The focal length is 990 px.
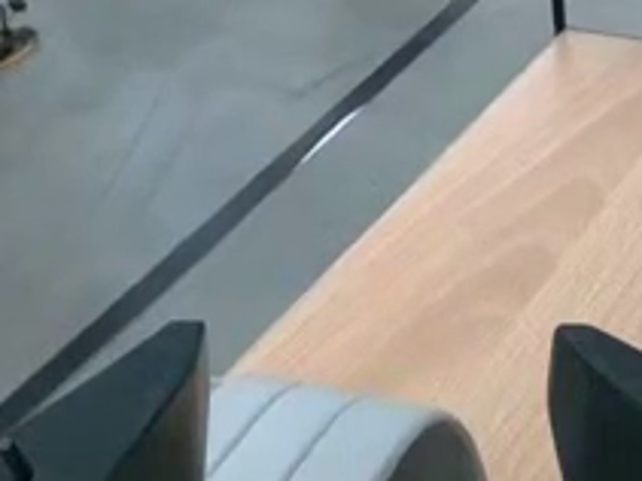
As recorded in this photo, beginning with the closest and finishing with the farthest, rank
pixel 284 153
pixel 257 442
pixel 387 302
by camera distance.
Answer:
pixel 257 442
pixel 387 302
pixel 284 153

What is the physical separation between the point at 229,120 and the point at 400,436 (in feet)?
7.392

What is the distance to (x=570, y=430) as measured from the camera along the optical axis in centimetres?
10.1

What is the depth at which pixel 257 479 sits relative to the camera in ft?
0.847

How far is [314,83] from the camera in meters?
2.526

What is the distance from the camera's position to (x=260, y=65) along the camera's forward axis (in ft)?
8.706

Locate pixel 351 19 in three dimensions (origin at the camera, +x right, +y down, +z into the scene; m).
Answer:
(0.084, -0.625, 2.765)

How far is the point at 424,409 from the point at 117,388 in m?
0.186

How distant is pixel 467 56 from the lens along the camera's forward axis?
2.497 meters

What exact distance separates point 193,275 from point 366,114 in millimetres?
629

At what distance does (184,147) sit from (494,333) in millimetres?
2096

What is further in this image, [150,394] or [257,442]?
[257,442]

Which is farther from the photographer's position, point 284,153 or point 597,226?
point 284,153

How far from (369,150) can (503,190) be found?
1830 mm

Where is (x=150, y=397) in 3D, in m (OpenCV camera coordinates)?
(-0.015, 0.013, 0.085)

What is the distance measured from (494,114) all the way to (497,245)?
9.5cm

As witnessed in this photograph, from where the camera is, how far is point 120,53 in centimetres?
286.8

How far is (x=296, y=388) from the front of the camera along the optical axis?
0.935 ft

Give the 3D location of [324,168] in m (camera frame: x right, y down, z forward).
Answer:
(0.005, -0.163, 2.228)

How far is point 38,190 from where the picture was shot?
2.372 meters

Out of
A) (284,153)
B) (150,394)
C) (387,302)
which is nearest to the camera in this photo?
(150,394)

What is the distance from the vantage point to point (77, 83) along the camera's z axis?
108.68 inches
